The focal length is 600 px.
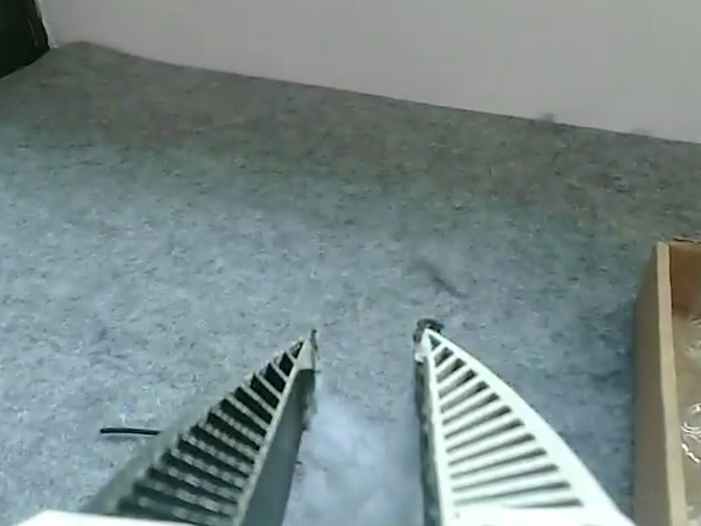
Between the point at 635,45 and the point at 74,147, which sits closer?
the point at 635,45

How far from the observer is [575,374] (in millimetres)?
287

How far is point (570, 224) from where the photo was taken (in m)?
0.36

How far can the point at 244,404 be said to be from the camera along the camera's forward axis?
11.1cm

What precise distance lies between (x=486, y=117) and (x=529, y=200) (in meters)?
0.10

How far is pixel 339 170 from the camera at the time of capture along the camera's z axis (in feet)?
1.33

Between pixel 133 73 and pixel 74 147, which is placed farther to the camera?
pixel 133 73

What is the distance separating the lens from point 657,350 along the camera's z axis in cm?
25.1

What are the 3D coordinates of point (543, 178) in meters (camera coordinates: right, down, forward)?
(0.127, -0.056, 0.398)

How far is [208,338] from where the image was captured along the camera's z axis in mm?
304

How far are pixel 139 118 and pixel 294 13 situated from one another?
144 millimetres

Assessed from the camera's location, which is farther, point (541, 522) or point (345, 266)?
point (345, 266)

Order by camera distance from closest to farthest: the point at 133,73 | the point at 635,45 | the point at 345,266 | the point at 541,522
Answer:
the point at 541,522
the point at 345,266
the point at 635,45
the point at 133,73

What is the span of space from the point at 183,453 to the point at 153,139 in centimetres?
38.2

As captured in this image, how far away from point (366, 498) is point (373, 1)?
341 millimetres

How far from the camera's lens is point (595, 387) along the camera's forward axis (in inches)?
11.09

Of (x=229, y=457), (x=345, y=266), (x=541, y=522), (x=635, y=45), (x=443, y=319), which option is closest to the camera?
(x=541, y=522)

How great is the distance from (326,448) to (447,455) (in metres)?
0.17

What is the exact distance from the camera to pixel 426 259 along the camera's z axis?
0.34m

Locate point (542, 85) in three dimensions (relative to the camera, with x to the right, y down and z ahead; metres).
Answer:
(0.137, -0.127, 0.433)

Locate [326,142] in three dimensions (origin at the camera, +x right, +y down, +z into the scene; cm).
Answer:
(-1.7, -8.7, 43.2)

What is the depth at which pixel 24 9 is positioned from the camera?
1.691 ft

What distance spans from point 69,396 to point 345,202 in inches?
7.65
